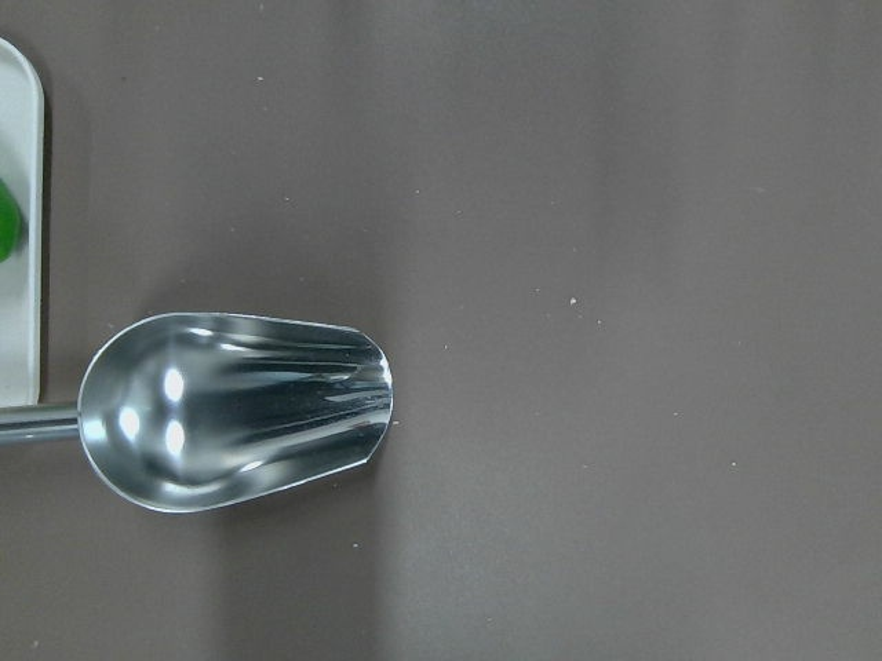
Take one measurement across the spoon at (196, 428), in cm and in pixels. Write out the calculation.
True size ≈ 9.6 cm
Opposite edges: (196, 314), (196, 510)
Apparent size = 510 - 314 = 196 px
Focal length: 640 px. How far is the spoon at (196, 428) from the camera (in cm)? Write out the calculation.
Depth = focal length * true size / apparent size = 640 * 9.6 / 196 = 31.3 cm
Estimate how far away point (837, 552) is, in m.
0.33
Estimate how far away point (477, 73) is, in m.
0.33
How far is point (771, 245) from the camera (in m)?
0.33
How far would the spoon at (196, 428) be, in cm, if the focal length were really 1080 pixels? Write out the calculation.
Depth = focal length * true size / apparent size = 1080 * 9.6 / 196 = 52.9 cm
